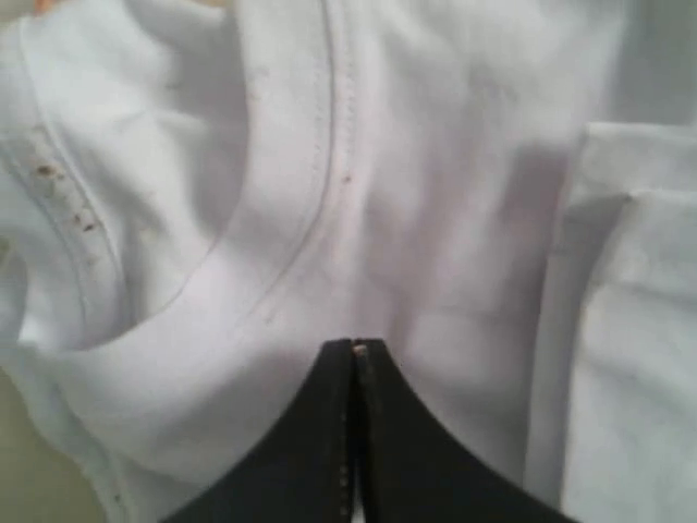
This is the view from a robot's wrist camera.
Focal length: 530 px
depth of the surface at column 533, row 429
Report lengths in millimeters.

Somewhere near 133 mm.

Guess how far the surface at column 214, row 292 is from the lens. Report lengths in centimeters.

Roughly 13.8 cm.

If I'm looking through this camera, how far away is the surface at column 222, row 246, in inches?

Around 5.5 in.

